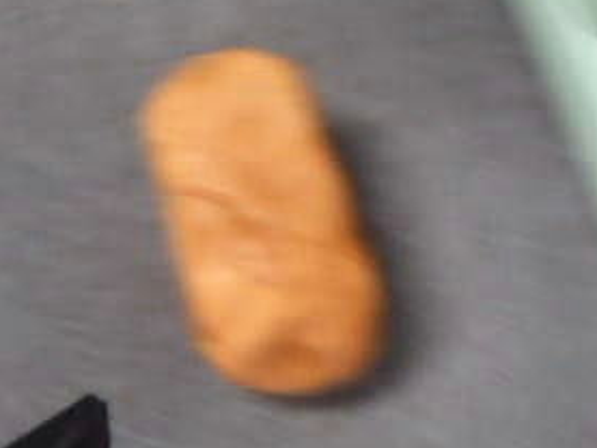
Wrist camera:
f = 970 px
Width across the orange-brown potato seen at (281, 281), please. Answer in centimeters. 4.9 centimeters
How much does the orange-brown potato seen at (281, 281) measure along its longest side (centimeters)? 9.5 centimeters
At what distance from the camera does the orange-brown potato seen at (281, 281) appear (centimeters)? 24.5 centimeters
